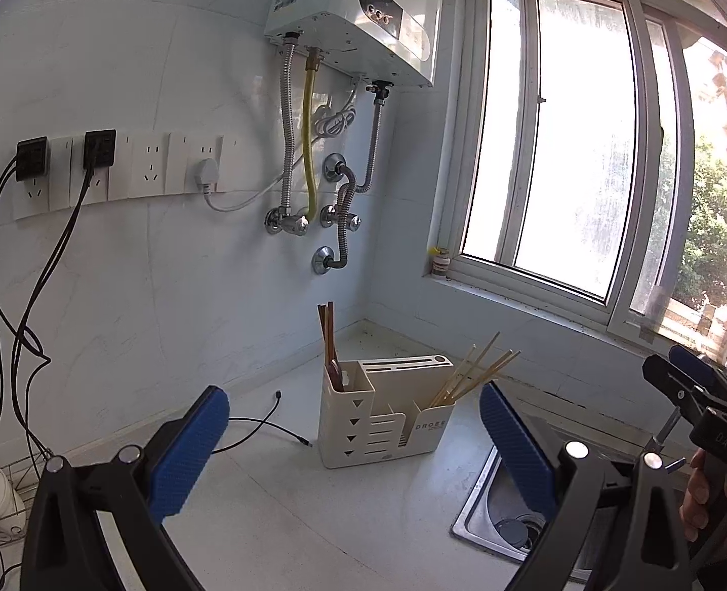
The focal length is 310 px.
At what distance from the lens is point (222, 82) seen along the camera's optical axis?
1.158 ft

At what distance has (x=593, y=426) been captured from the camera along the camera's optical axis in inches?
22.91

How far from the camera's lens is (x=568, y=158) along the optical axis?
629 millimetres

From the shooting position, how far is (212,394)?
0.099 metres

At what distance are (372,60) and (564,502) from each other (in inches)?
24.22

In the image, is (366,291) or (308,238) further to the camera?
(366,291)

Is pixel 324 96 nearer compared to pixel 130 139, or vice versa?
pixel 130 139

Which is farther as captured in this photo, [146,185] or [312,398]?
[312,398]

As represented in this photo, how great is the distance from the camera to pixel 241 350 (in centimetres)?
57.8

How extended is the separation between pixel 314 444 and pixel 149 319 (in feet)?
1.152

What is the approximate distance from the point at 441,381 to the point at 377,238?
18.83 inches

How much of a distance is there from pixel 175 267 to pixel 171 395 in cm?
23.3

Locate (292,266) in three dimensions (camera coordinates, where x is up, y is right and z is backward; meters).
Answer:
(0.061, -0.146, -0.627)

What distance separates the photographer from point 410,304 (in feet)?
2.784

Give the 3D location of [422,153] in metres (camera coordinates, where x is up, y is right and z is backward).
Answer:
(0.363, 0.153, -0.725)

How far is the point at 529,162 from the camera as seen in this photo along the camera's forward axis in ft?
2.217

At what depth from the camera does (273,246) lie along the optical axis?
22.33 inches

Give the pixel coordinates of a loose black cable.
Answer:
(259, 426)
